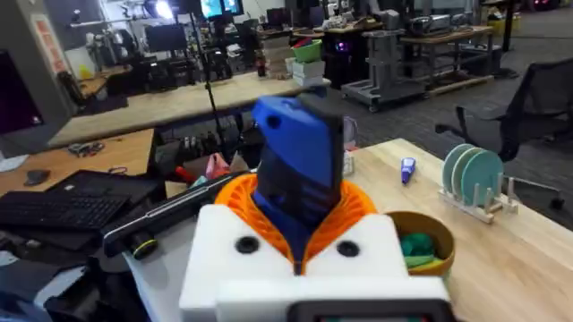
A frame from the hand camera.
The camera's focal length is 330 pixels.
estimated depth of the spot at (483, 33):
4.08 metres
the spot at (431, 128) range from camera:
3.07 metres
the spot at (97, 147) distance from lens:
1.54 metres
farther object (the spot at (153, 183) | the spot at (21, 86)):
The spot at (21, 86)
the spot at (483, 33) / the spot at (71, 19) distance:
4.82 metres
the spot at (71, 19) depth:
3.56 metres
